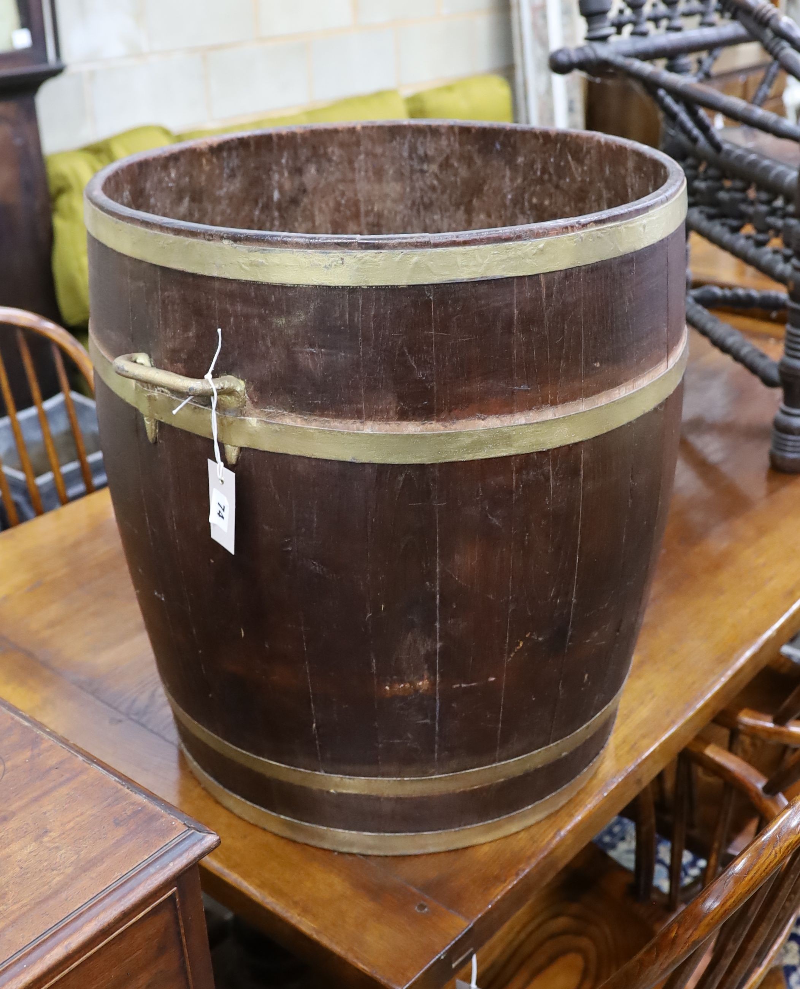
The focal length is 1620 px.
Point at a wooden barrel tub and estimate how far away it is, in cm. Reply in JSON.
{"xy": [392, 459], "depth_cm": 117.4}
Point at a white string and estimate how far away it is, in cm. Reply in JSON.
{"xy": [211, 403], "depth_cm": 118.6}
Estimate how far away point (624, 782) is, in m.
1.457
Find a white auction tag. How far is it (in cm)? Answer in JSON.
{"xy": [221, 505], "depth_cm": 122.1}
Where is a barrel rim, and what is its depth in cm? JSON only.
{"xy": [386, 238], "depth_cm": 112.6}
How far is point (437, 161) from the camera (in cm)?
160.8
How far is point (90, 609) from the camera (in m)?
1.708
